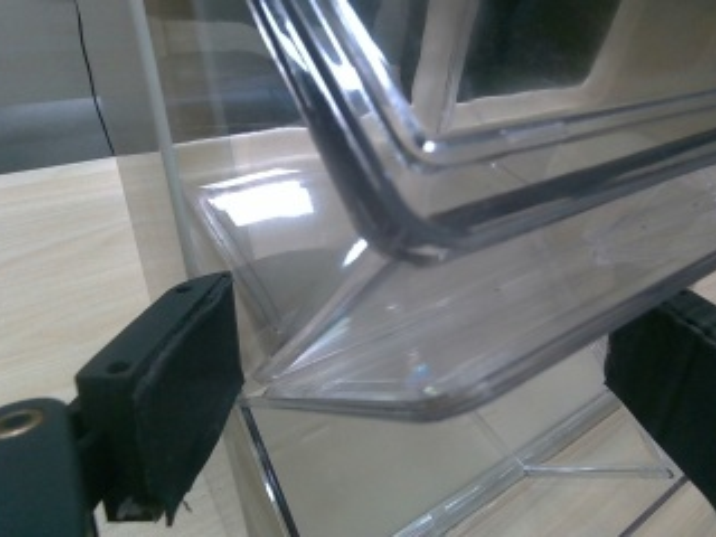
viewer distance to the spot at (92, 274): 308mm
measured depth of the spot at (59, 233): 331mm
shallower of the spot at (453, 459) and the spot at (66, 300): the spot at (453, 459)
